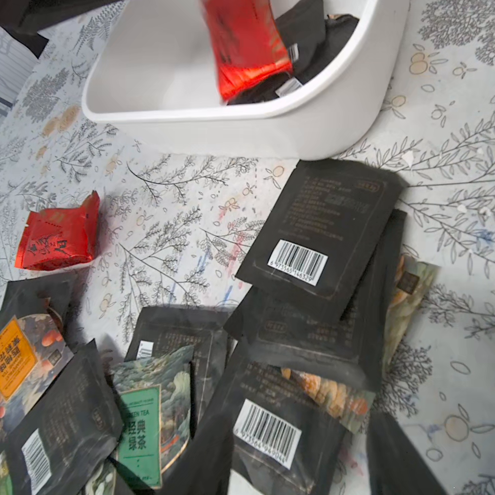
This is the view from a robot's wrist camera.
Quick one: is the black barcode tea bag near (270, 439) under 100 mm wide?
Yes.
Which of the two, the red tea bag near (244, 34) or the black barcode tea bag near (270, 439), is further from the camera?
The red tea bag.
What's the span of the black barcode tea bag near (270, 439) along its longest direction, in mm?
74 mm.
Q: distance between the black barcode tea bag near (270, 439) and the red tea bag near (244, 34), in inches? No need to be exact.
10 in.
